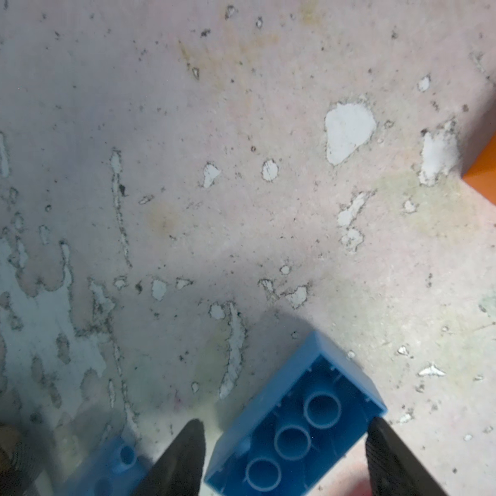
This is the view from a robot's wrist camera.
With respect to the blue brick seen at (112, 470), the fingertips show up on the right side of the frame.
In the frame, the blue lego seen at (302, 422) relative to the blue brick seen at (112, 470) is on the right.
